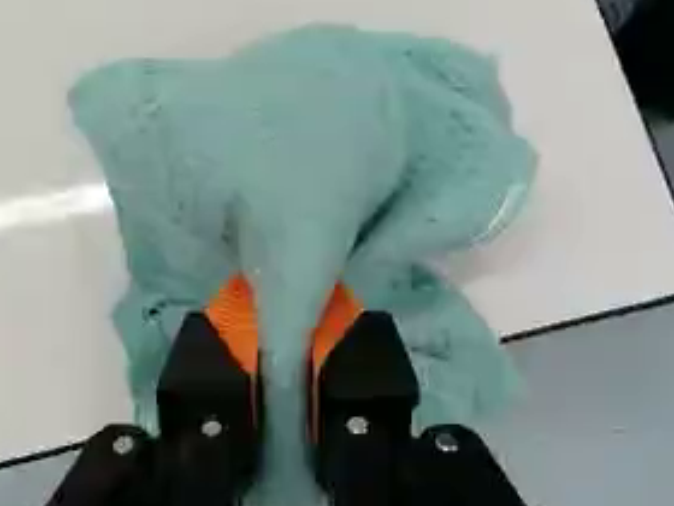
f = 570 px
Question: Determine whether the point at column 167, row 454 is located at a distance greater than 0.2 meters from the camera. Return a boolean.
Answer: false

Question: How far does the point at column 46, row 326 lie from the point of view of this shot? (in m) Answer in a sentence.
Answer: It's 0.240 meters away.

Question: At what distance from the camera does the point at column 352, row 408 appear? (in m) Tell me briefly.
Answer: 0.135 meters, roughly.

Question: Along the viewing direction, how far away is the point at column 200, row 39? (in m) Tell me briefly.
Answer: Close to 0.259 meters.

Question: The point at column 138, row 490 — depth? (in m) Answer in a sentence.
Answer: It's roughly 0.121 meters from the lens.

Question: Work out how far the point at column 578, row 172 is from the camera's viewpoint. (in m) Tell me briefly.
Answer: Roughly 0.266 meters.

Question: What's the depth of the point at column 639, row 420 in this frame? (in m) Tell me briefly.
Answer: Roughly 1.078 meters from the viewpoint.

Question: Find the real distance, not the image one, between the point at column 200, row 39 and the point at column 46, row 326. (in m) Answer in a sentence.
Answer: The distance is about 0.147 meters.

